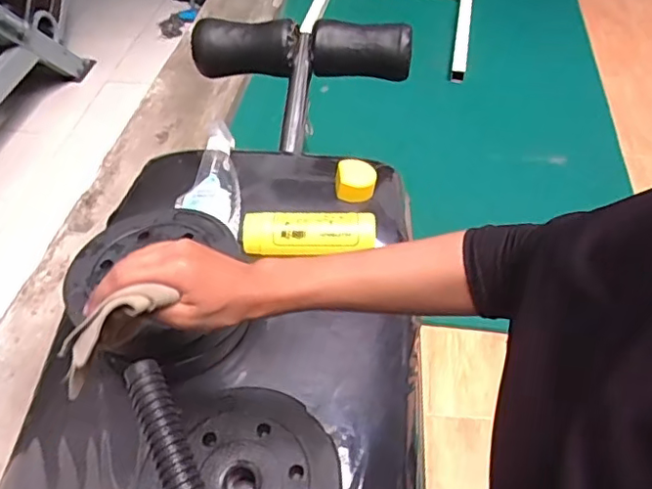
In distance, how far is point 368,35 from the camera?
3.948ft

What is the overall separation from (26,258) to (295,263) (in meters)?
1.983

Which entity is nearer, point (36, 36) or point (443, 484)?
point (443, 484)

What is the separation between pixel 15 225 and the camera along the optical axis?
2176 millimetres

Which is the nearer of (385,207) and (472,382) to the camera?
(385,207)

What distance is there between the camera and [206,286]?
0.437 m

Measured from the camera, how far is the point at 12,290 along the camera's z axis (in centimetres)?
205.5

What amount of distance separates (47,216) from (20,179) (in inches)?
6.44

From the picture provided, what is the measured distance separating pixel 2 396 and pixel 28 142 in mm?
1256

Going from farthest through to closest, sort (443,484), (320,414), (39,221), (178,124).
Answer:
(39,221)
(178,124)
(443,484)
(320,414)

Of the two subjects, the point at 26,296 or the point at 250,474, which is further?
the point at 26,296

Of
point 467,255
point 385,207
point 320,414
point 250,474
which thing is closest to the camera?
point 467,255

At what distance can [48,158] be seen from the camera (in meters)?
2.298

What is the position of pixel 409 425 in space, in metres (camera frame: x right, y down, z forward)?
(0.095, 0.206, 0.664)

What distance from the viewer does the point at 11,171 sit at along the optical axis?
7.243 feet

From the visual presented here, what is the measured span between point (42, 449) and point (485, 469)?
89.1cm

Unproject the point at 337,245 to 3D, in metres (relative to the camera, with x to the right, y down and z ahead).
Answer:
(0.016, 0.002, 0.789)

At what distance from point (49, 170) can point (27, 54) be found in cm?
45.2

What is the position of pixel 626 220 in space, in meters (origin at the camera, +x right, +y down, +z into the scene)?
(0.161, -0.013, 0.307)

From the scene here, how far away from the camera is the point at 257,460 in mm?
580

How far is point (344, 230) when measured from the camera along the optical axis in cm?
79.0

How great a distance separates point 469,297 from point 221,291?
183 mm

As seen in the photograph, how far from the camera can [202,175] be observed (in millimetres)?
897
